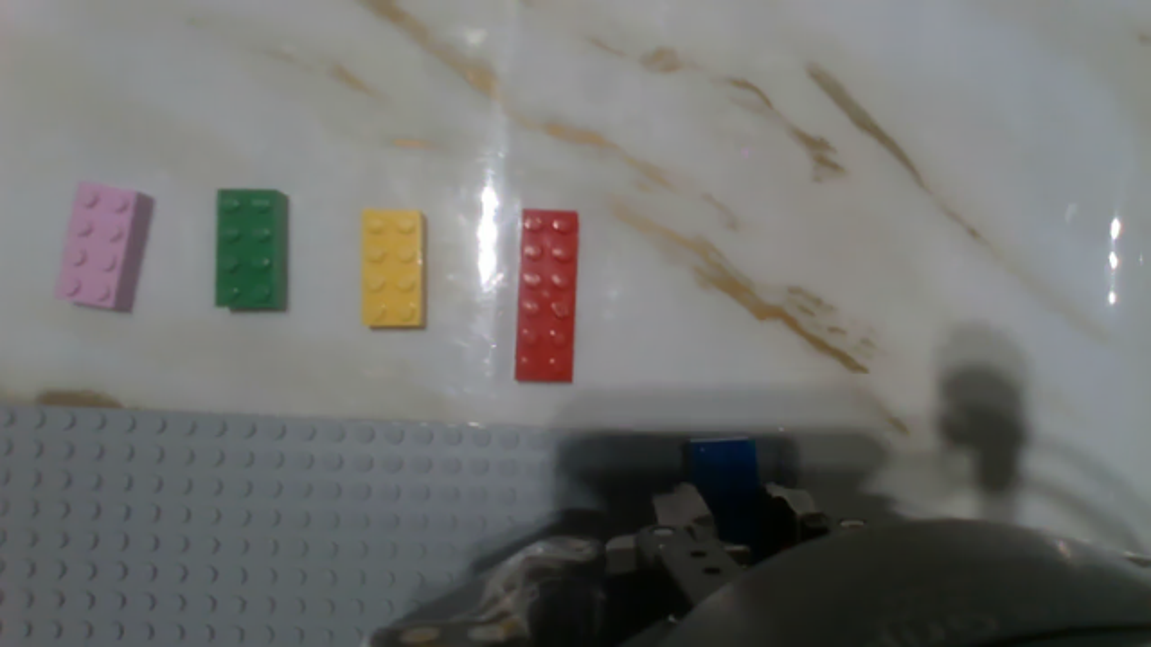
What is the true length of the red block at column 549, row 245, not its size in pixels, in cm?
roughly 4.8 centimeters
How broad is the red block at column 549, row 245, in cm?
roughly 1.6 centimeters
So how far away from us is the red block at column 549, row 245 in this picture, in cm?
roughly 23.0 centimeters
